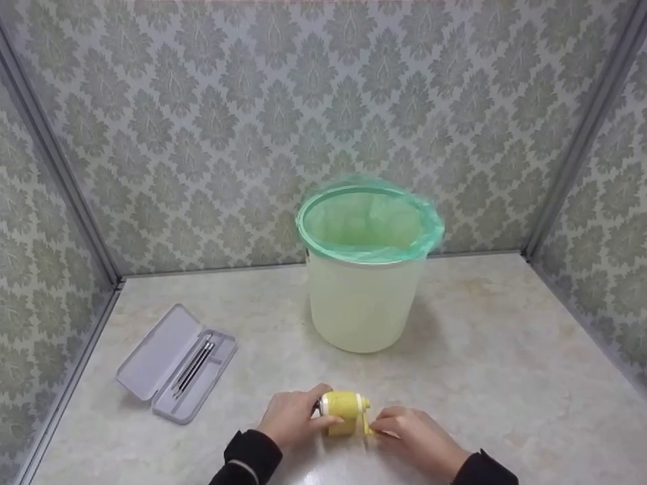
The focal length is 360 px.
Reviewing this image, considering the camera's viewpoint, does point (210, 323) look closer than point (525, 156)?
Yes

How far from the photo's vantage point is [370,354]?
2.516 ft

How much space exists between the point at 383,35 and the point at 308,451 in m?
0.77

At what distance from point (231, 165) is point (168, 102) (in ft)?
0.61

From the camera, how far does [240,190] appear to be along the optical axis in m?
0.86

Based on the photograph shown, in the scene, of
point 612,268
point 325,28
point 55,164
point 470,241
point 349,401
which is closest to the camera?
point 349,401

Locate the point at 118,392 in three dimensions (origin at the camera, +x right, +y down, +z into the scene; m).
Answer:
(-0.412, 0.303, 0.679)

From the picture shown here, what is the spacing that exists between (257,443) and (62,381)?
1.761ft

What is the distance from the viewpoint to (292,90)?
73.1cm

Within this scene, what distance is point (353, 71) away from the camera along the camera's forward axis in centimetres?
72.2

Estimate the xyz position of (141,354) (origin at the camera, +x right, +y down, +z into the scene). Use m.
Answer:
(-0.361, 0.222, 0.675)

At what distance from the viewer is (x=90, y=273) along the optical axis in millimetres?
884

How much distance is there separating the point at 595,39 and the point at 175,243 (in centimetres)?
104.3

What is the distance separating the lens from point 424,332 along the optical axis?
82.6cm

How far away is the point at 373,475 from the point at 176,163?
2.414 feet

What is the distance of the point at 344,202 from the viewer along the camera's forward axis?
30.45 inches

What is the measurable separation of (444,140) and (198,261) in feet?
2.33

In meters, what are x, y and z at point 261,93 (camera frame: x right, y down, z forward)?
(-0.128, -0.307, 0.725)

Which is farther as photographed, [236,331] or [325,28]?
[236,331]

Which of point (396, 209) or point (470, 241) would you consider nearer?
point (396, 209)

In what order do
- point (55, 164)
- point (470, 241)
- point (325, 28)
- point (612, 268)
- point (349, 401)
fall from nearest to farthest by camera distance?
1. point (349, 401)
2. point (325, 28)
3. point (55, 164)
4. point (612, 268)
5. point (470, 241)

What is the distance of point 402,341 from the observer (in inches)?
31.49

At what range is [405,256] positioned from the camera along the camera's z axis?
59.4 cm
